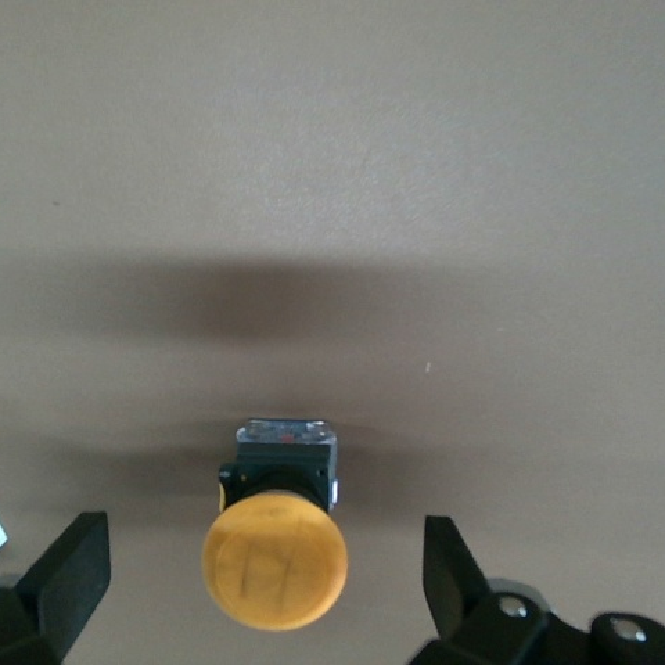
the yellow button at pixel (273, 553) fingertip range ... 0.03 m
